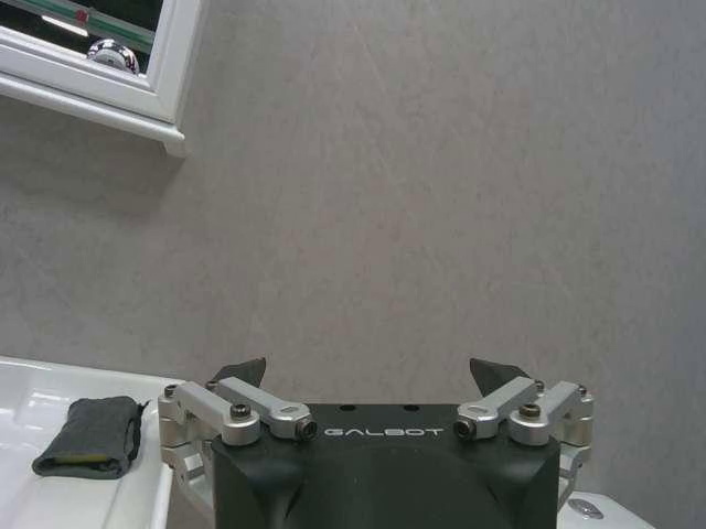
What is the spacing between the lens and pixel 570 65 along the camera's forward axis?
79.6 cm

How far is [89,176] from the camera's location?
0.648 m

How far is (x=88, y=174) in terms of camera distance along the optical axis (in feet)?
2.125
